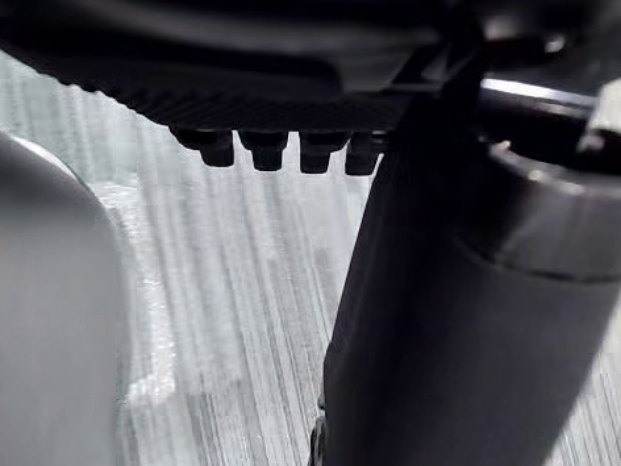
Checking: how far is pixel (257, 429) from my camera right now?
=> I'd say 594 mm.
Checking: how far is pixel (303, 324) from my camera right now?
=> I'd say 653 mm.
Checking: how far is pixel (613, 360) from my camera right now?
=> I'd say 1097 mm.
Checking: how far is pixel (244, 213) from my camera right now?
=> I'd say 625 mm.
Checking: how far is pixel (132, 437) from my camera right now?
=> I'd say 511 mm.
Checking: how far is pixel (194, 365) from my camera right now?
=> I'd say 561 mm.
